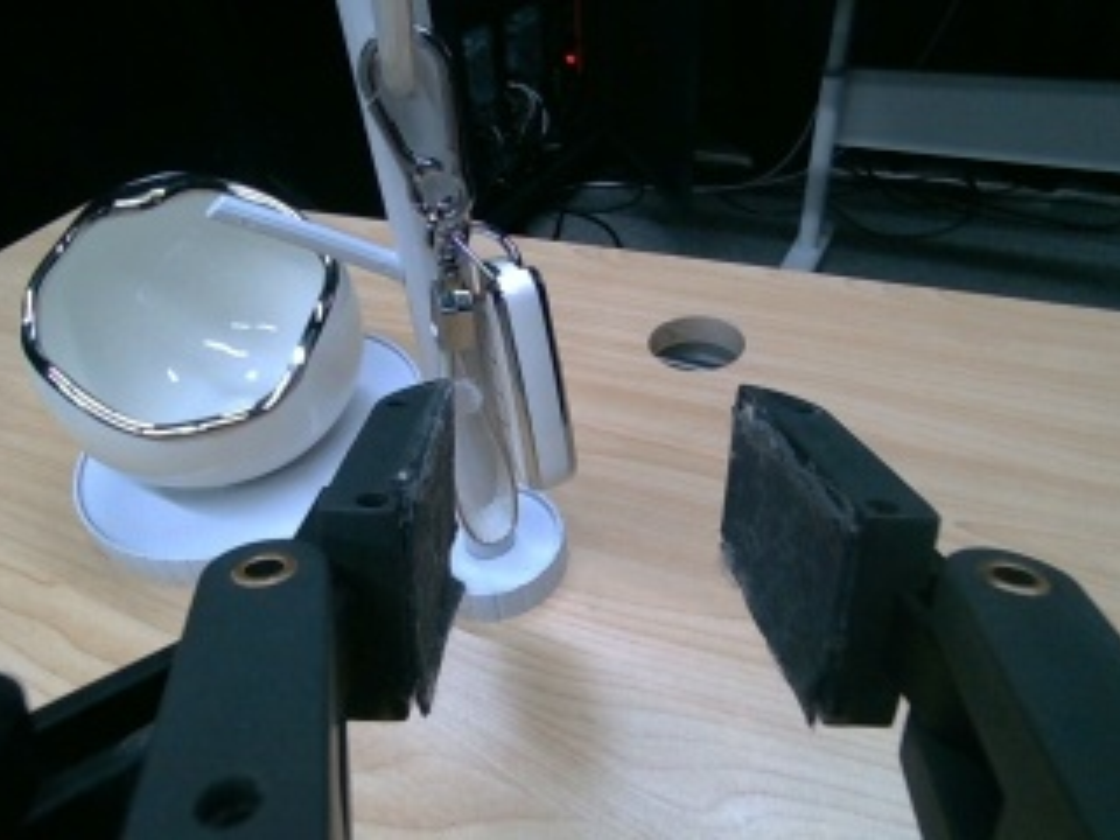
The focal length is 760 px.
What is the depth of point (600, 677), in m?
0.26
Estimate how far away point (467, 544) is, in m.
0.29
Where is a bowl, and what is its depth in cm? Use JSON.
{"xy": [190, 320], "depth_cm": 35.9}
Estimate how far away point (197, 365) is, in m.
0.36
